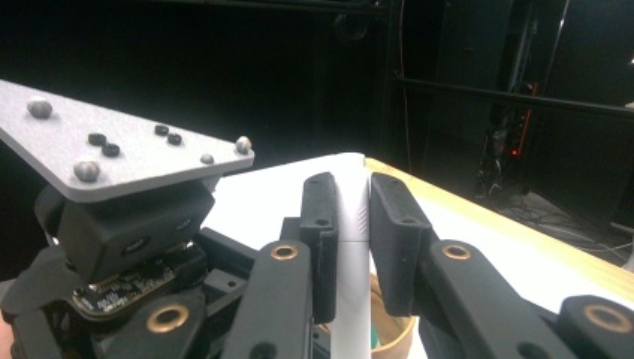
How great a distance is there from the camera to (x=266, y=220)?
465 mm

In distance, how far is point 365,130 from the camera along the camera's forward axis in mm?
1623

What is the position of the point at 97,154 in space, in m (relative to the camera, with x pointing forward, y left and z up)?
(0.105, 0.071, 0.008)

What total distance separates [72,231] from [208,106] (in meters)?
1.148

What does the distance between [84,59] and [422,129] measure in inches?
50.79

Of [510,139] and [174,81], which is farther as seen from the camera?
[510,139]

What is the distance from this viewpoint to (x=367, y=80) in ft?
5.039

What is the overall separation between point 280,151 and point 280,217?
3.082 ft

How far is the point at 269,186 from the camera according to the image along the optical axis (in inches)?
22.70

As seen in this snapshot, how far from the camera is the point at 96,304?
0.111 m

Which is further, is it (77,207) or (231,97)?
(231,97)

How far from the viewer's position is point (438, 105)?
1.408 metres

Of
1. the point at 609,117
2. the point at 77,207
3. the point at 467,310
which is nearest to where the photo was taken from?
the point at 467,310

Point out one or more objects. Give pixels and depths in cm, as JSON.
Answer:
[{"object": "white pen-like stick", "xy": [352, 253], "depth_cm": 9.5}]

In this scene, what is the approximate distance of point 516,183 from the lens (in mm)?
1964

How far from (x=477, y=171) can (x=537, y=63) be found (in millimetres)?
758

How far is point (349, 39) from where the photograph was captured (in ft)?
4.635

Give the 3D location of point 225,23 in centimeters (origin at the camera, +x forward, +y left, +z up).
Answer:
(113.6, 32.6, 54.9)
